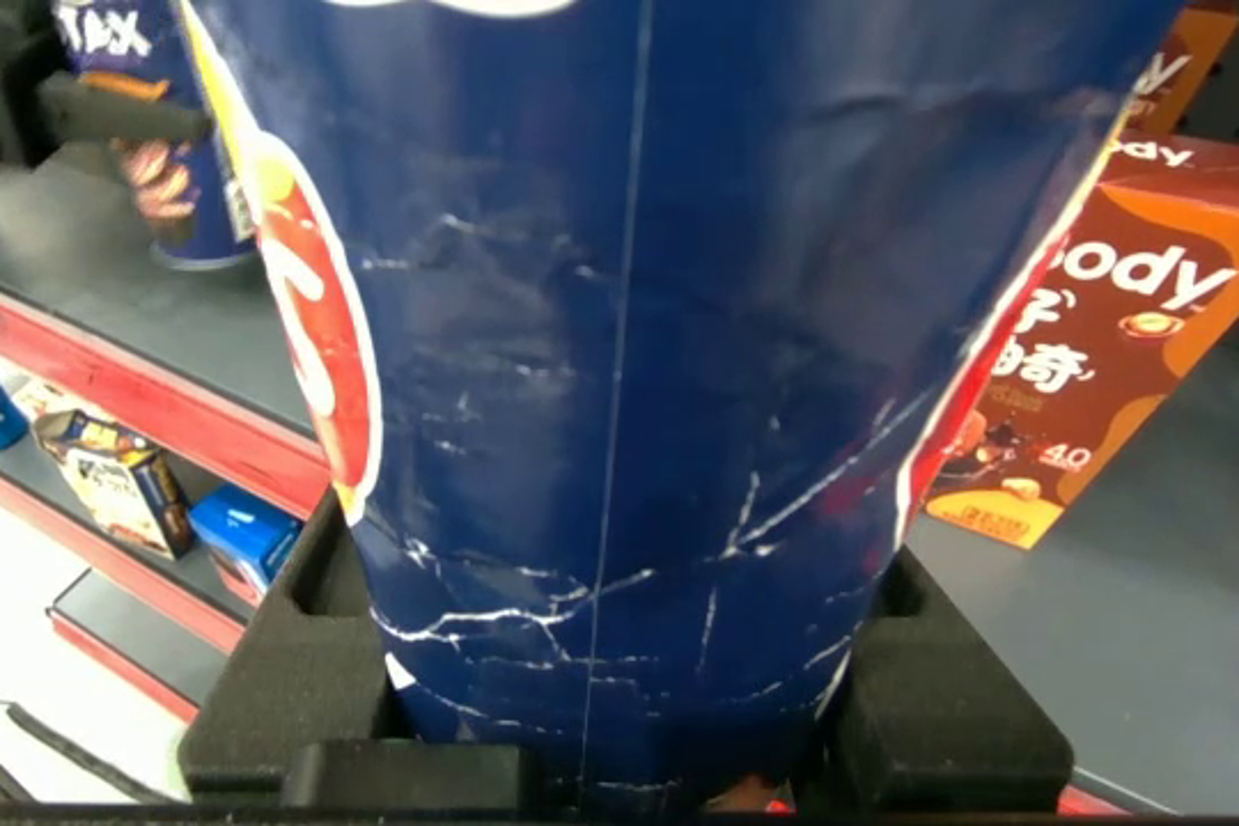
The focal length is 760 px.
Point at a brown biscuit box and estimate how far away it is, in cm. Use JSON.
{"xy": [1157, 271], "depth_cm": 22.3}
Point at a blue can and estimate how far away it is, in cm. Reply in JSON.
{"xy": [122, 33], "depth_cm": 32.1}
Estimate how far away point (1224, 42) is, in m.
0.30
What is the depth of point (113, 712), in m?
1.39
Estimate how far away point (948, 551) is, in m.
0.33
